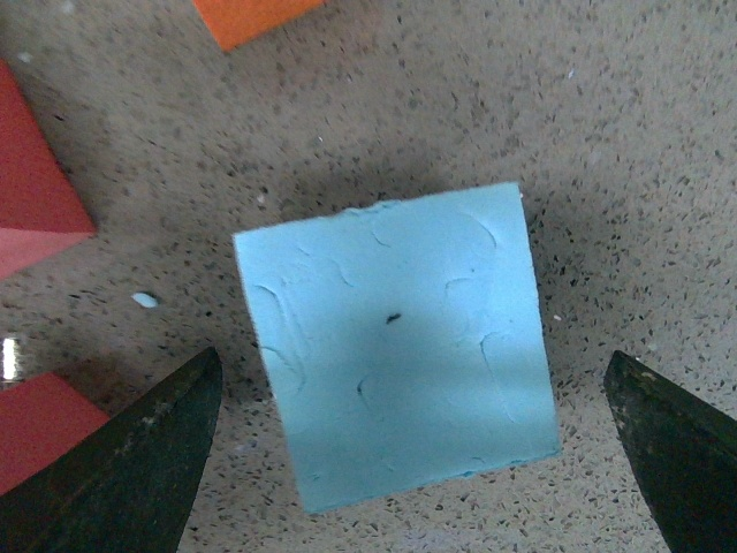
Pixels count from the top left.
| grip width for the blue block @ (397, 339) | 5.6 cm |
